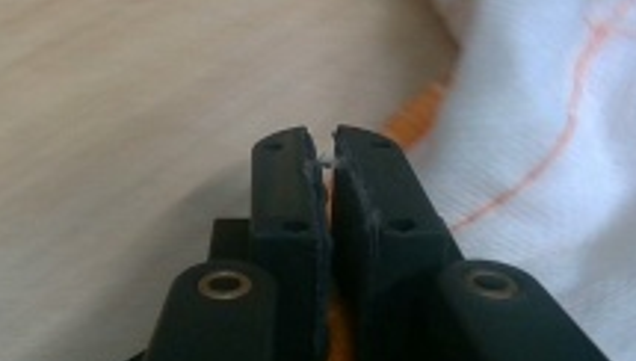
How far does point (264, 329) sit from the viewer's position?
0.064 meters

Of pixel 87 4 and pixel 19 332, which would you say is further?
pixel 87 4

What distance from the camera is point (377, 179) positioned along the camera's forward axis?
0.285 ft

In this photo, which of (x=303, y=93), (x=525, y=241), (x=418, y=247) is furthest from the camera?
(x=303, y=93)

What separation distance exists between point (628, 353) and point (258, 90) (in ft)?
0.253

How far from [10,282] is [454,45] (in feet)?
0.320

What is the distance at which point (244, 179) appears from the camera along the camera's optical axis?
0.119m

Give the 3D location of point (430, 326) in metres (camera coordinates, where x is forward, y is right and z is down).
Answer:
(0.073, 0.012, 0.016)

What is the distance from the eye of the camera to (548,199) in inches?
3.99

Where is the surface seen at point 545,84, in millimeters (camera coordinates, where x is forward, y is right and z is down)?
(106, 36, -16)

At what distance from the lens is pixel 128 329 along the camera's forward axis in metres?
0.106

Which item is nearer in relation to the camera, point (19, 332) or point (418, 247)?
point (418, 247)

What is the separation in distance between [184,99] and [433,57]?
5.2 centimetres

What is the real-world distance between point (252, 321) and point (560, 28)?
76mm

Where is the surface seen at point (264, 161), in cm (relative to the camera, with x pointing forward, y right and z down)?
(9.1, -0.8, -0.3)

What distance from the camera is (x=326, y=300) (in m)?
0.080

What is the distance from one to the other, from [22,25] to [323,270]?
8.9 cm

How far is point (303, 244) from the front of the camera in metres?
0.076

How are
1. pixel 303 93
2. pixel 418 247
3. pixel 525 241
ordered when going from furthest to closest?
1. pixel 303 93
2. pixel 525 241
3. pixel 418 247

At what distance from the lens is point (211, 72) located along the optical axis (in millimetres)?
128

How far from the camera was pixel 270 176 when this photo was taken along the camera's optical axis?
8.7 centimetres
